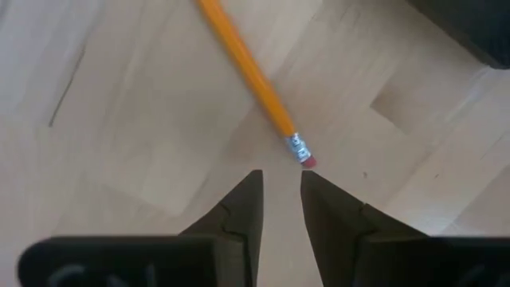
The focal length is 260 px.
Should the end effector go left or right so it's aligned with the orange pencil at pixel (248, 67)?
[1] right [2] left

2

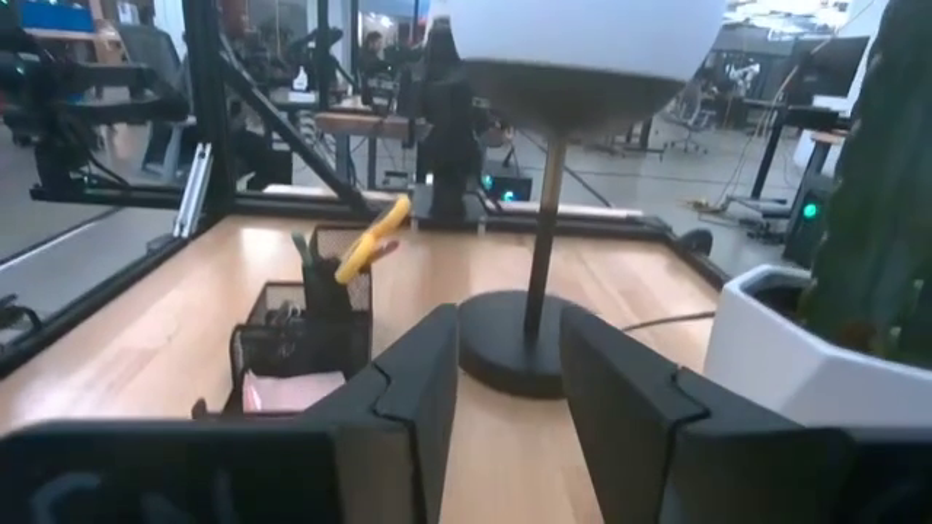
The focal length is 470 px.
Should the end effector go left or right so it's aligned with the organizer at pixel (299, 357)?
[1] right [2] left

2

